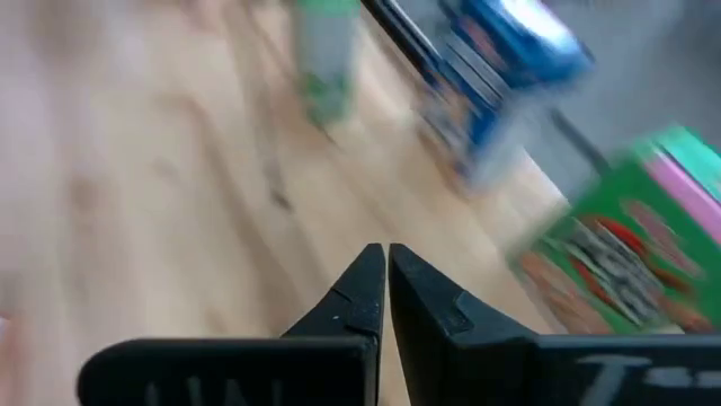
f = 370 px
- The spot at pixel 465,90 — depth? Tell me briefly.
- Around 8.9 in.
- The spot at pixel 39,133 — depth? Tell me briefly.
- Around 12.8 in.
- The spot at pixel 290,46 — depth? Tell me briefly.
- Around 16.2 in.
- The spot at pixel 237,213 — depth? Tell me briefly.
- Around 11.9 in.
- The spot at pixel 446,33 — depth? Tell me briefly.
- Around 9.0 in.
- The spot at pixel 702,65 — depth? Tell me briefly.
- Around 74.7 in.
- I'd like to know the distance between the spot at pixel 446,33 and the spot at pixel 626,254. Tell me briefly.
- Close to 6.2 in.
